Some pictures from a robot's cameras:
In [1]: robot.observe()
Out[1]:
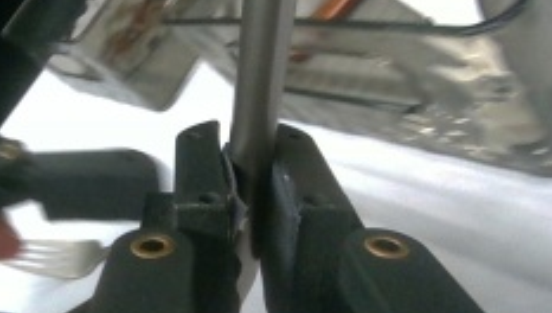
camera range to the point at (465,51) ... 13.7 cm
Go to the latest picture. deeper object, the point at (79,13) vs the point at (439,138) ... the point at (79,13)
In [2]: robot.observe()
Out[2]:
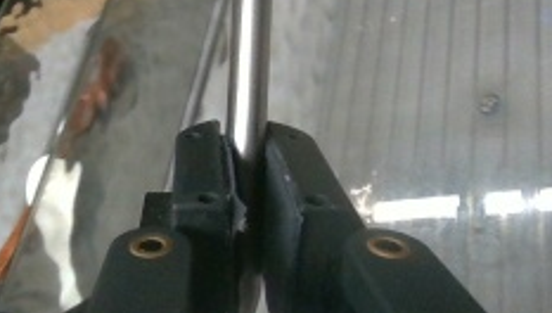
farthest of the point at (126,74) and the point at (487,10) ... the point at (126,74)
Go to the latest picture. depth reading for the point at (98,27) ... 24.9 cm
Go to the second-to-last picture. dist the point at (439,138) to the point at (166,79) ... 18.5 cm
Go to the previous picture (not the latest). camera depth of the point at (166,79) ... 32.1 cm
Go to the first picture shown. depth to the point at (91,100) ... 39.2 cm
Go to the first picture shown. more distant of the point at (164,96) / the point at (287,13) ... the point at (164,96)
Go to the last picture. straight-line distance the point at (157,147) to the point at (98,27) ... 7.2 cm
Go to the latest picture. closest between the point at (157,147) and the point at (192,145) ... the point at (192,145)
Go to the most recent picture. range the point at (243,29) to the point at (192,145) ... 2.5 cm
